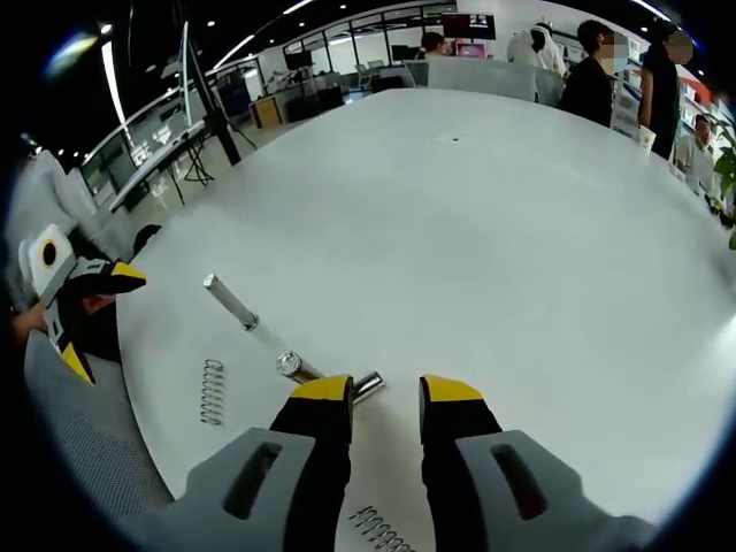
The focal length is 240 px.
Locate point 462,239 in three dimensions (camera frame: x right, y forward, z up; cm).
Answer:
(7.4, 20.2, 2.7)

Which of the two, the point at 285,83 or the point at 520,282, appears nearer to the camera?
the point at 520,282

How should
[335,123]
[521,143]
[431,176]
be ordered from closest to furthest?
[431,176], [521,143], [335,123]

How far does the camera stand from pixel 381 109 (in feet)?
1.925

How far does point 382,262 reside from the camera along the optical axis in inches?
7.84

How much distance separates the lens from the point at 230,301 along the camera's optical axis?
155mm

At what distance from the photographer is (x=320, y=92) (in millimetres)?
3759

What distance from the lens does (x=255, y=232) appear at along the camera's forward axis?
0.873 feet

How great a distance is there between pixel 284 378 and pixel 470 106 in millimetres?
741

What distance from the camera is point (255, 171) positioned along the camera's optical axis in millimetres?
417

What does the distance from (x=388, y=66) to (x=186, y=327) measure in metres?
5.340

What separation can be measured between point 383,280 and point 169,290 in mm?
282

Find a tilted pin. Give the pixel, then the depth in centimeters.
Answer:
(366, 385), 12.9 centimeters

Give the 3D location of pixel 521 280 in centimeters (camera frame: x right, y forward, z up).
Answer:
(11.1, 16.4, -0.7)

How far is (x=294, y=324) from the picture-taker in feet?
0.567

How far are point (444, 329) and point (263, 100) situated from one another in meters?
5.352

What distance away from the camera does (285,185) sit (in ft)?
1.102

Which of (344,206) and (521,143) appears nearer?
(344,206)
